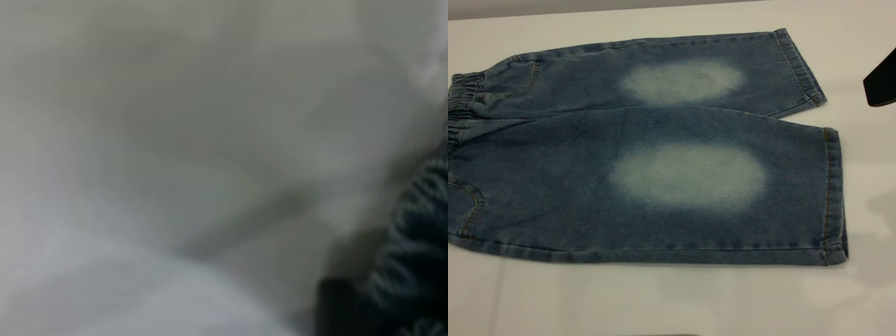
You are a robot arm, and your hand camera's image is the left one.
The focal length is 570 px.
sensor-to-point at (167,43) distance: 11.9 centimetres
d(the point at (242,90), the point at (363,298)): 5.1 centimetres
lens-to-point at (423,142) distance: 13.0 centimetres
the point at (329,62) range from camera: 12.3 centimetres
estimated depth of the point at (433,200): 12.6 centimetres
the point at (242,90) z distance from camera: 12.3 centimetres
the point at (247,124) distance from lens: 12.5 centimetres
lens-to-point at (363,298) distance: 11.6 centimetres
